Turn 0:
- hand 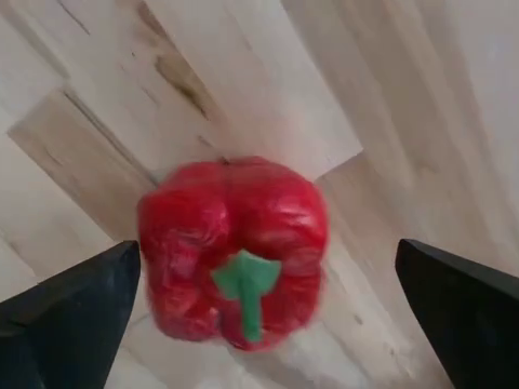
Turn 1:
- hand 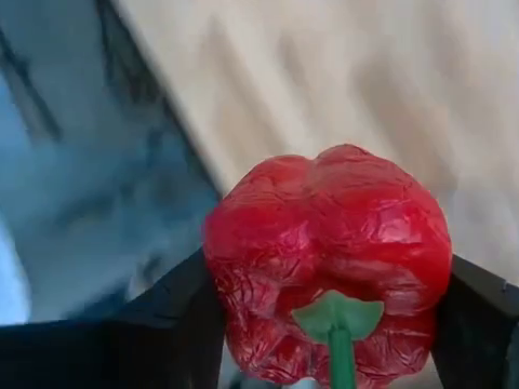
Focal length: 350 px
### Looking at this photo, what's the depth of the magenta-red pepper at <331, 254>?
Somewhere near 7.2 centimeters.

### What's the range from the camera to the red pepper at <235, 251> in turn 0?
About 10.5 centimeters.

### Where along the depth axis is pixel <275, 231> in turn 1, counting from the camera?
It's roughly 7.4 centimeters from the lens.

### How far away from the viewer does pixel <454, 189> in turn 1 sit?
I'd estimate 28.2 centimeters.

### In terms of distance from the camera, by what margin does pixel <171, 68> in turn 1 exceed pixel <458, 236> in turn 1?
Roughly 10.9 centimeters farther from the camera.

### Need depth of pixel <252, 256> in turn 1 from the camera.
Approximately 7.5 centimeters.

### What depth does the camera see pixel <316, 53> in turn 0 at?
14.9 centimeters from the camera.

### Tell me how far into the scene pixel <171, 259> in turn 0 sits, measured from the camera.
Depth: 10.6 centimeters.

